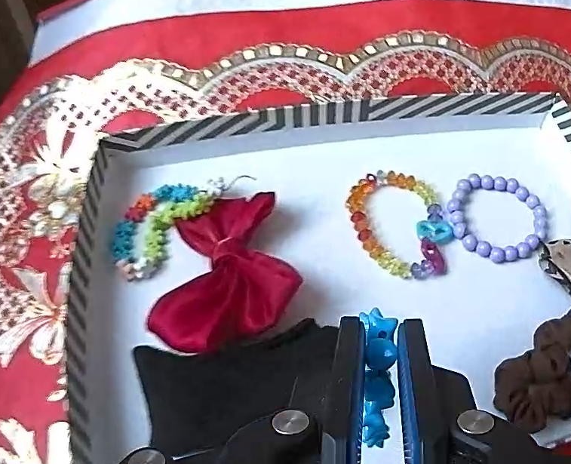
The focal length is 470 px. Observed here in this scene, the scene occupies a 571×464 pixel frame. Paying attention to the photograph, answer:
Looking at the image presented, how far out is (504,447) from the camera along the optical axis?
0.066 m

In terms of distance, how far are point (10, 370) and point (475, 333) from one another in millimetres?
279

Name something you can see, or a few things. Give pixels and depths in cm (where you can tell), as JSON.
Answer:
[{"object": "rainbow bracelet", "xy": [154, 221]}, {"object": "purple bracelet", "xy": [497, 217]}, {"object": "blue bead bracelet", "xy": [380, 372]}, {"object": "orange bead bracelet", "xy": [395, 221]}, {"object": "red bow", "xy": [225, 281], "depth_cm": 24.0}, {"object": "brown scrunchie", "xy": [557, 379], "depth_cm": 19.2}]

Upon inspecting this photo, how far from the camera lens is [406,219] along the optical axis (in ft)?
0.908

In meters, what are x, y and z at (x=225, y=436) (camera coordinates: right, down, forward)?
(-0.030, 0.090, 0.194)

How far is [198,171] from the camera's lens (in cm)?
30.7

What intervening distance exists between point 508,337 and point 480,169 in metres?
0.120

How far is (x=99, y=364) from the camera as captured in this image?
0.766 ft

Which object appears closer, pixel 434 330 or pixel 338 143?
pixel 434 330

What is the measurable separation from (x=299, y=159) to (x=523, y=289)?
0.542 ft

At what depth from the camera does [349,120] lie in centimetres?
29.8

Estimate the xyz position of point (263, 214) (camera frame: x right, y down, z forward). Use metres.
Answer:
(-0.012, -0.010, 0.260)

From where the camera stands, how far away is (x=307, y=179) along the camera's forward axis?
297 mm

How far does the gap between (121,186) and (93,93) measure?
88mm

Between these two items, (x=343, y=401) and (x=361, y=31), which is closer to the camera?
(x=343, y=401)

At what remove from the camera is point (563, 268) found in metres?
0.226

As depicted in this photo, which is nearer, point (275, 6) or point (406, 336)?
point (406, 336)

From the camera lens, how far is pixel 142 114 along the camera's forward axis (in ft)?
1.049
